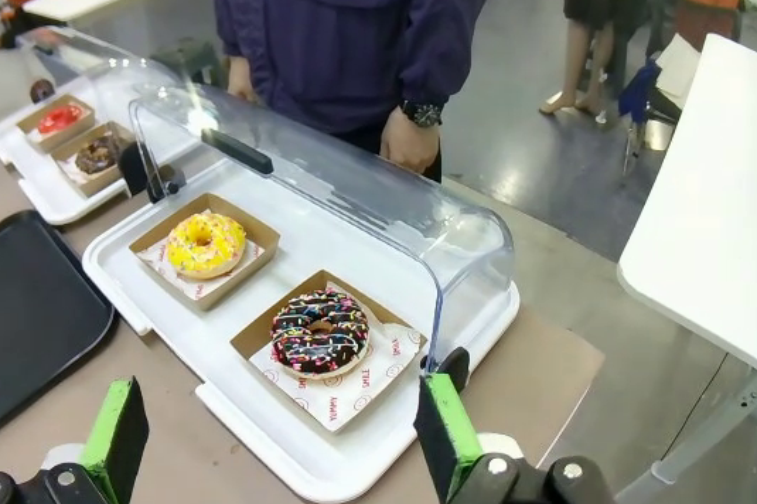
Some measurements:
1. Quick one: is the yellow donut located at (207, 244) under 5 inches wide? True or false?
true
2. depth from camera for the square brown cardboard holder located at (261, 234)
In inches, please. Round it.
24
